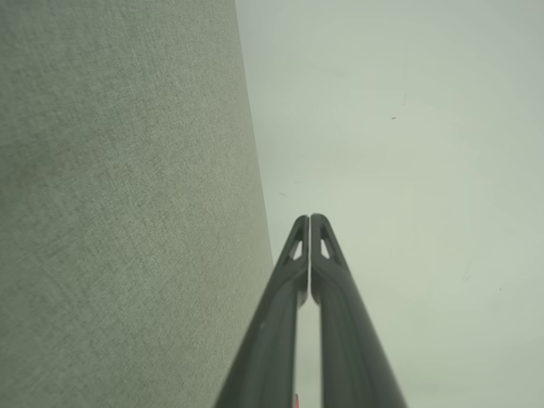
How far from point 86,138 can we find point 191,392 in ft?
0.785

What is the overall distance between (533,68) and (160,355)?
63.0 centimetres

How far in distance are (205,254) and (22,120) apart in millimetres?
182

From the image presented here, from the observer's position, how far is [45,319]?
13.9 cm

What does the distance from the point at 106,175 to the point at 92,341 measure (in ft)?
0.316

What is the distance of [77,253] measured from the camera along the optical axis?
154mm

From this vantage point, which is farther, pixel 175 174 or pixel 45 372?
pixel 175 174

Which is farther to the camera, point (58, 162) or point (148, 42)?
point (148, 42)

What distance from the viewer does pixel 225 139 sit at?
342 mm

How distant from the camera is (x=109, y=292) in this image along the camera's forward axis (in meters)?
0.173

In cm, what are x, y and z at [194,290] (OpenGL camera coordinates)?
(-7.2, -8.1, -26.2)

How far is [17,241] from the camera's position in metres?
0.129

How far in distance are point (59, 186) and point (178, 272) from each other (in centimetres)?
11.7

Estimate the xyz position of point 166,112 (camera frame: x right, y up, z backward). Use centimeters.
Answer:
(-8.2, 7.2, -22.7)

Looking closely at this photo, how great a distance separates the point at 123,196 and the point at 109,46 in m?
0.091

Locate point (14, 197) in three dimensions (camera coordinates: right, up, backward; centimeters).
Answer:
(-11.2, 0.3, -12.8)

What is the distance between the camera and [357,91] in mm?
464

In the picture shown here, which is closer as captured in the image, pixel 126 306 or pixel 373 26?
pixel 126 306

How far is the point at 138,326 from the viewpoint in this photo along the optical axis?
19.3 centimetres

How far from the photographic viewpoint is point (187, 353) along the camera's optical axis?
0.812ft

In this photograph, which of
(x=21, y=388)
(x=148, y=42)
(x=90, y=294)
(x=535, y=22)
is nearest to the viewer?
(x=21, y=388)

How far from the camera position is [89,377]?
0.159 meters

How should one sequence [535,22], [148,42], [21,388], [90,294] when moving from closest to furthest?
[21,388], [90,294], [148,42], [535,22]
